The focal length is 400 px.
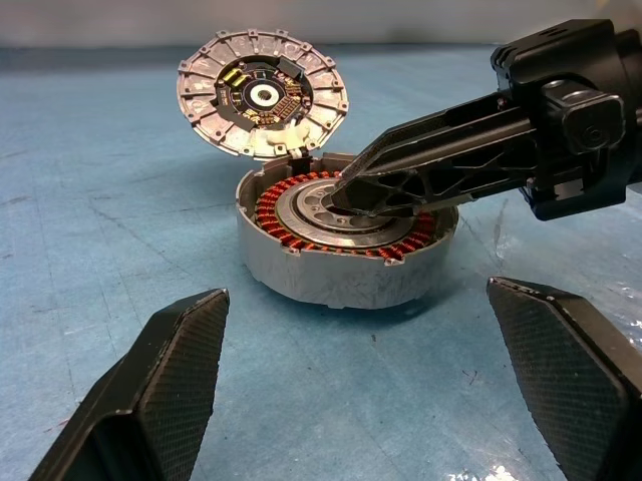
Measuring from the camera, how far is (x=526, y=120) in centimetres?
12.4

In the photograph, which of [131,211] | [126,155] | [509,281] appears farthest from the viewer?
[126,155]

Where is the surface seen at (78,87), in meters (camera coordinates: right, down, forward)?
(-0.214, -0.138, 0.346)

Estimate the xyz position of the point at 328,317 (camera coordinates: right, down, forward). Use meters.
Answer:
(0.003, 0.029, 0.160)

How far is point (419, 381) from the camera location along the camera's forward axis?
0.14 meters

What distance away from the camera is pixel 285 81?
21.9 centimetres

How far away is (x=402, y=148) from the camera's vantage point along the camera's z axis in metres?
0.14

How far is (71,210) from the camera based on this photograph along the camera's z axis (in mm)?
203

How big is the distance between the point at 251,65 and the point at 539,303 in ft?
0.64

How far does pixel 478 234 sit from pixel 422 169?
0.322 ft

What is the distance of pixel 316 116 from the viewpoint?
212 mm

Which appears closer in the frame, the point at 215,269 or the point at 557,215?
the point at 557,215

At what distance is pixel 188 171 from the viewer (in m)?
0.25

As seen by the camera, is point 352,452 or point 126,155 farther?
point 126,155

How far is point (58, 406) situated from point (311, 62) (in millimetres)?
198

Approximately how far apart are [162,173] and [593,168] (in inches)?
8.57

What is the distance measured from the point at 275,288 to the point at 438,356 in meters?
0.07

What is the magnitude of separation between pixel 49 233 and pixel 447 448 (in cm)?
19.3

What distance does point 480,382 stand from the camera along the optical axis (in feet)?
0.46

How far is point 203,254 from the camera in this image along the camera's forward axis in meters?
0.19

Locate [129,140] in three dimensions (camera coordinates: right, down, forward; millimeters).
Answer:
(-132, -72, 273)

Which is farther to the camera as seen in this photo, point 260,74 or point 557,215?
point 260,74

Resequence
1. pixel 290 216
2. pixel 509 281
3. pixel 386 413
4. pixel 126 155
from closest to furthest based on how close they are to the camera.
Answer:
1. pixel 509 281
2. pixel 386 413
3. pixel 290 216
4. pixel 126 155
